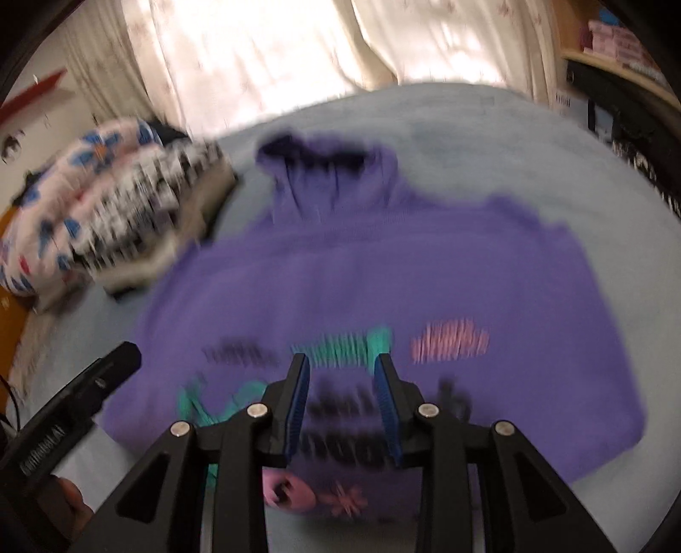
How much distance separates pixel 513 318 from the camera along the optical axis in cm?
16.7

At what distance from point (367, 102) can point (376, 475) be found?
0.89 m

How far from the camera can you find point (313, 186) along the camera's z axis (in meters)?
0.36

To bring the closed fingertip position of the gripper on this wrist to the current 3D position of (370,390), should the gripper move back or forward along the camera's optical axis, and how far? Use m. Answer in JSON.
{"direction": "forward", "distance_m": 0.027}

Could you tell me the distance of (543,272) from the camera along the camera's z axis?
0.18m

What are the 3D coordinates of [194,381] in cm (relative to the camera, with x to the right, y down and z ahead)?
(-13.0, 7.8, 19.4)

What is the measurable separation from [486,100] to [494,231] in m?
0.63

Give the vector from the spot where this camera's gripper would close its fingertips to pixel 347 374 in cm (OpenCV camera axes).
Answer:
(0.3, 1.8, 3.8)

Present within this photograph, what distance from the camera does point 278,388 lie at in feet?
0.30

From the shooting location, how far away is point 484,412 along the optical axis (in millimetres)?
135

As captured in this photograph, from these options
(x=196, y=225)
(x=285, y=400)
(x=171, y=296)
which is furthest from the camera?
(x=196, y=225)

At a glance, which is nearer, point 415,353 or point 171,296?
point 415,353

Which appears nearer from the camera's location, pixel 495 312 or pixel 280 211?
pixel 495 312

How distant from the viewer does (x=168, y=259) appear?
12.54 inches

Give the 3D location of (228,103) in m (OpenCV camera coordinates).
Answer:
(-0.503, -0.845, 0.851)

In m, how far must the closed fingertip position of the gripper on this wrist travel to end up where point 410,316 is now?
0.08

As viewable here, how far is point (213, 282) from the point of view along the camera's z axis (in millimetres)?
273

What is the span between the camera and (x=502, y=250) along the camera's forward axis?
0.676 feet

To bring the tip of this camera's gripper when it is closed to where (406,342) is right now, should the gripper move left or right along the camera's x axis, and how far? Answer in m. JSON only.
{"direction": "right", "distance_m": 0.044}

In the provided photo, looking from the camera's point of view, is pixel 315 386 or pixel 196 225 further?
pixel 196 225

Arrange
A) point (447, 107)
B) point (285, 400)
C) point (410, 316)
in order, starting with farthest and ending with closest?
1. point (447, 107)
2. point (410, 316)
3. point (285, 400)

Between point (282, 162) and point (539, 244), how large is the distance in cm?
37.8

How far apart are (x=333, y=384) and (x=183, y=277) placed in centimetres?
26.0

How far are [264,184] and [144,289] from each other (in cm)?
30.0

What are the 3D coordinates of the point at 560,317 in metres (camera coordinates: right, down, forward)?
(0.172, 0.019, 0.150)

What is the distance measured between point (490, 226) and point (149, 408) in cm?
39.7

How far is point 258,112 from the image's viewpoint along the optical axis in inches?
35.85
